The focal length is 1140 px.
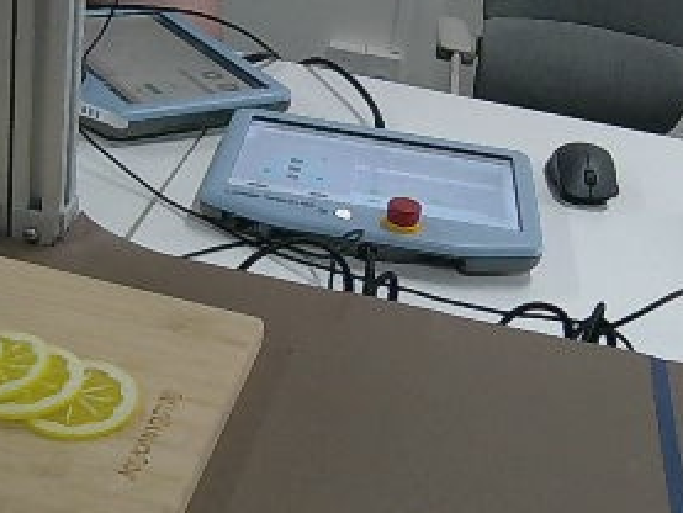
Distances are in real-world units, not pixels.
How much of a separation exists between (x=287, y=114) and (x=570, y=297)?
0.349m

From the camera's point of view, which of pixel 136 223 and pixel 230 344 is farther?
pixel 136 223

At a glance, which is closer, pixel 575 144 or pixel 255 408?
pixel 255 408

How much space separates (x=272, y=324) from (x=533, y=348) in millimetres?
157

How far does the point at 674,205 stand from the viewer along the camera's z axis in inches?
45.99

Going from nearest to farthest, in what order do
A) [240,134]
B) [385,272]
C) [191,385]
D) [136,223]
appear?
[191,385] → [385,272] → [136,223] → [240,134]

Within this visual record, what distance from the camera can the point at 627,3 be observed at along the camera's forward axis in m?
2.116

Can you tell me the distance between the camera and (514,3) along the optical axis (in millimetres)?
2126

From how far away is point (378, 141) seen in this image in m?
1.120

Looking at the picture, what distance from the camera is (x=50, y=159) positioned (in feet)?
2.174

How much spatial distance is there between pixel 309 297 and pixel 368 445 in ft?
0.458

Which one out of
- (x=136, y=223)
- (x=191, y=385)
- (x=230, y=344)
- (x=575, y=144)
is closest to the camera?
(x=191, y=385)

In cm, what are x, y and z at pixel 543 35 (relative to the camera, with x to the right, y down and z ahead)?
(37.4, -40.8, 210.4)

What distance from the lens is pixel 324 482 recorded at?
549 millimetres

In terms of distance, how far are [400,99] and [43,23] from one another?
714 mm

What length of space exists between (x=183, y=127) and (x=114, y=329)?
1.803 feet

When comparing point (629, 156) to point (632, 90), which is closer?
point (629, 156)

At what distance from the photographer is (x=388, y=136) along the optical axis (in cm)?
112.5

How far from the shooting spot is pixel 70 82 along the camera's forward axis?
646 millimetres

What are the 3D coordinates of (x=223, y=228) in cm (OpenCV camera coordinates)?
(-10.1, -2.4, 97.3)

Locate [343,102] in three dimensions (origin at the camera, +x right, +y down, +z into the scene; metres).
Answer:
(0.003, -0.169, 1.249)

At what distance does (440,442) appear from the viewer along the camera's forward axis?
0.590 metres

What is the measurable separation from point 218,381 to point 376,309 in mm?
145
